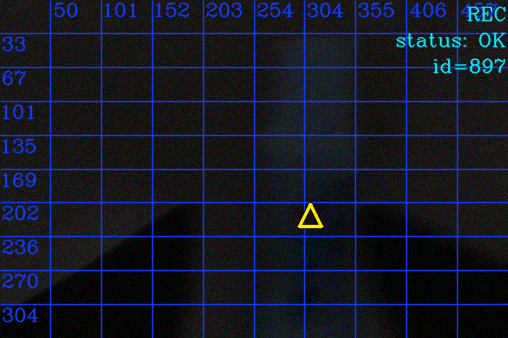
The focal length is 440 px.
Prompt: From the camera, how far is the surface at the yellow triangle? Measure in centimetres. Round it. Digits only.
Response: 10

